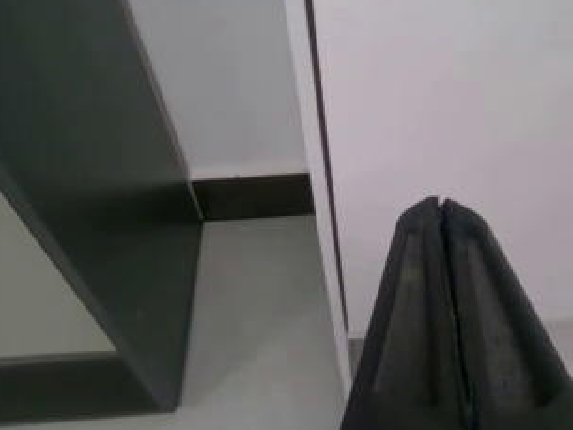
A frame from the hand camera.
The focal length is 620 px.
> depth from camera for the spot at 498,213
roughly 0.407 metres
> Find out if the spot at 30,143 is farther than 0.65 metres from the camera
no
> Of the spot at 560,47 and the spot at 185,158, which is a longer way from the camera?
the spot at 185,158
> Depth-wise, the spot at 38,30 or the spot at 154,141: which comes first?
the spot at 38,30
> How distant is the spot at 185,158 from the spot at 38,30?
roughly 0.308 metres
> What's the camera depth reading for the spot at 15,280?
roughly 0.472 metres
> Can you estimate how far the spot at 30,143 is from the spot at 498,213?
roughly 0.307 metres
